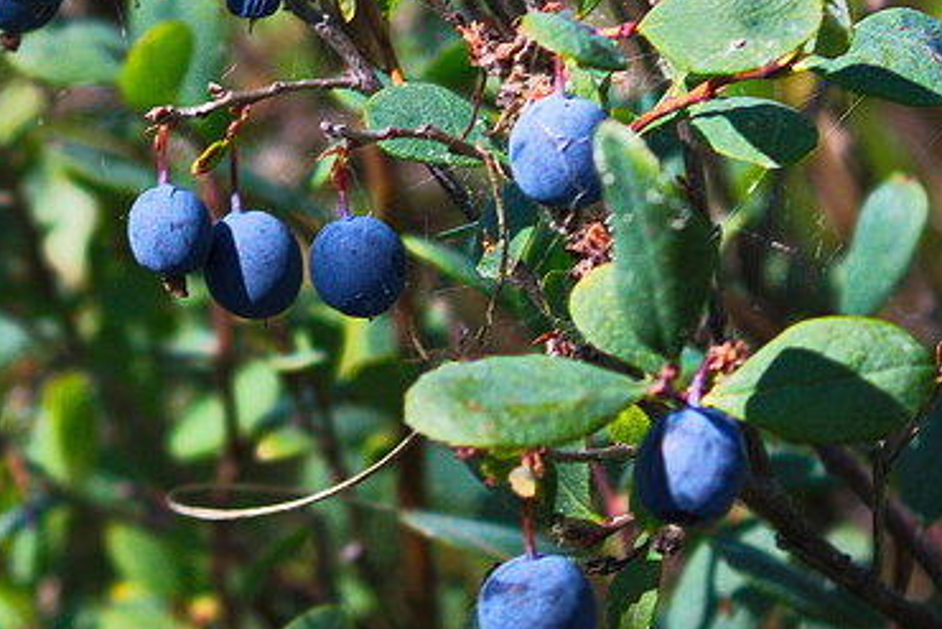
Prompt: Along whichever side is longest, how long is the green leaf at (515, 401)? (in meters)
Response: 0.018 metres.

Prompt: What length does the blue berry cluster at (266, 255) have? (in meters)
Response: 0.025 metres.

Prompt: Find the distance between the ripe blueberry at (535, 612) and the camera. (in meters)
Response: 0.273 metres.

